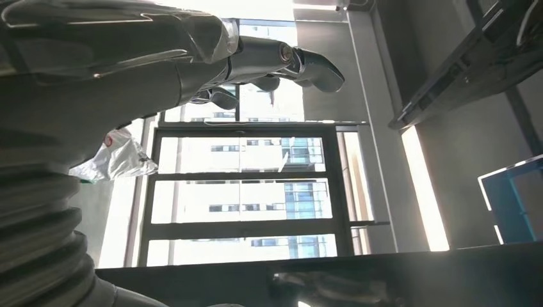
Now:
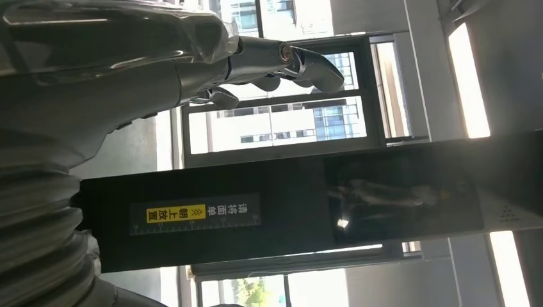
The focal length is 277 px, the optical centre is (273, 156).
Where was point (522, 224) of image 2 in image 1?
out of view
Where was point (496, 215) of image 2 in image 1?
out of view
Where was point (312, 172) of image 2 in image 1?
[254, 280]
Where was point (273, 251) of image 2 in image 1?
out of view
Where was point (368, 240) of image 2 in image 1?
out of view
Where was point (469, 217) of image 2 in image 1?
out of view
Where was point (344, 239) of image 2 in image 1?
out of view
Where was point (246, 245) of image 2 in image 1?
out of view
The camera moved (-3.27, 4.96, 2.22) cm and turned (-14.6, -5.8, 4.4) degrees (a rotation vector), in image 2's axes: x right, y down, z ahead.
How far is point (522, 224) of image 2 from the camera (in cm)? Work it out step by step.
Match in image 1: out of view, so can't triangulate
Estimated depth ~ 37.7 cm
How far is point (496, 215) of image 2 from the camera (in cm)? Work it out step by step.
Match in image 1: out of view, so can't triangulate
Estimated depth ~ 37.9 cm
